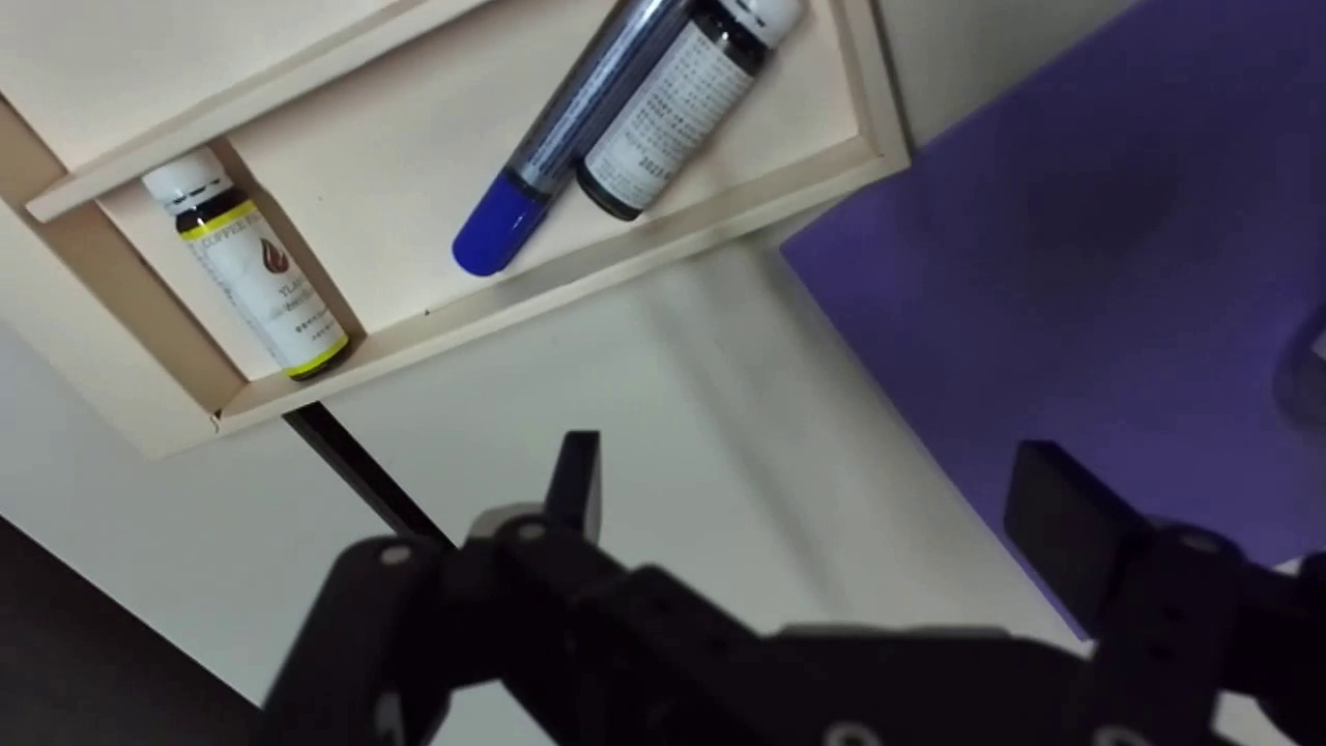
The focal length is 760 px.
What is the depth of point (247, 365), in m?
0.289
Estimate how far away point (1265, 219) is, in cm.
24.6
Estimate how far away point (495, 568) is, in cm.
11.1
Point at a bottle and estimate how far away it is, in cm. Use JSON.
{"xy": [223, 229], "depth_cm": 24.0}
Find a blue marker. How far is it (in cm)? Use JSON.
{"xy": [633, 39], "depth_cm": 21.5}
